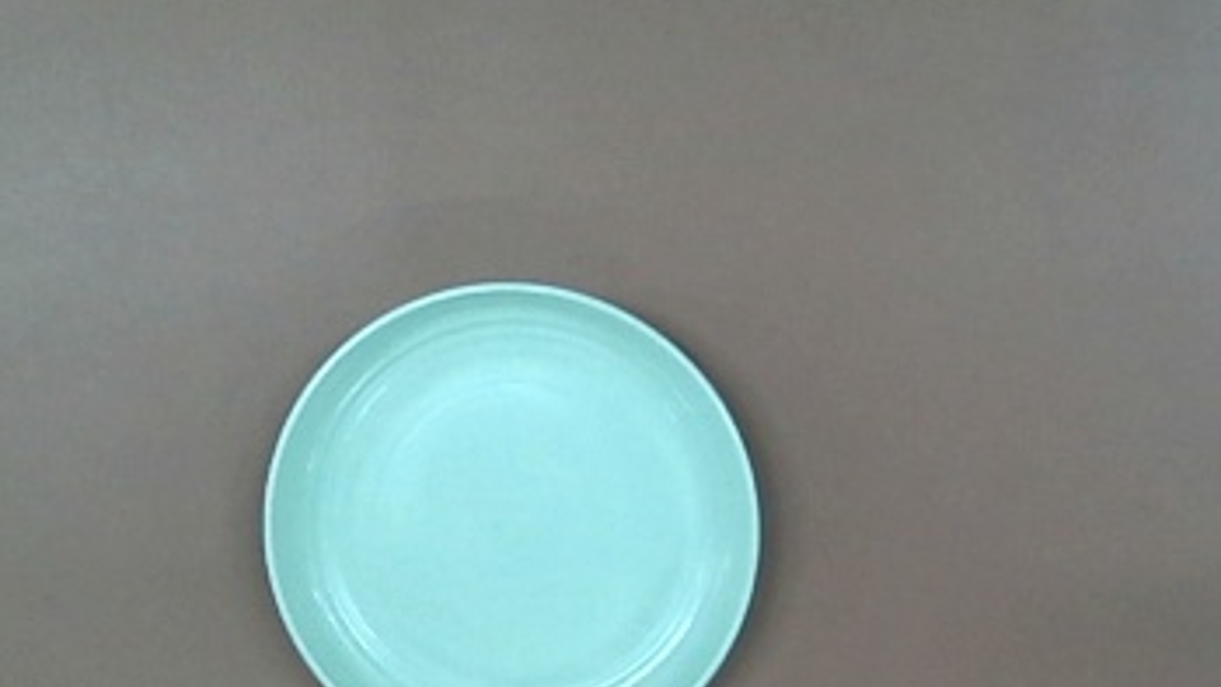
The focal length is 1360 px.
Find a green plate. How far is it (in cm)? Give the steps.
Location: (511, 482)
Opposite edges: (266, 528), (758, 528)
Apparent size = 758 - 266 = 492 px
True size ≈ 19.8 cm
Distance = focal length · true size / apparent size = 1360 · 19.8 / 492 = 54.7 cm
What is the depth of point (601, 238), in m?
0.547
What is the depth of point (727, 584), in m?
0.550
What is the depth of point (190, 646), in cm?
57.6
